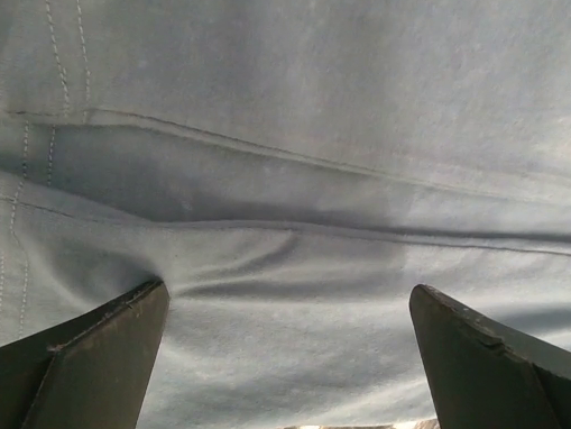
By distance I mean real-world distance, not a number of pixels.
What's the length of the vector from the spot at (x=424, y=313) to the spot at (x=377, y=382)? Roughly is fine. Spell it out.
Three inches.
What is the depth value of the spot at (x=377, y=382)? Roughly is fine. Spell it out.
Eight inches.
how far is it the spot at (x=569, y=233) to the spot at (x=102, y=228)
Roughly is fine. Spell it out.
Seven inches.
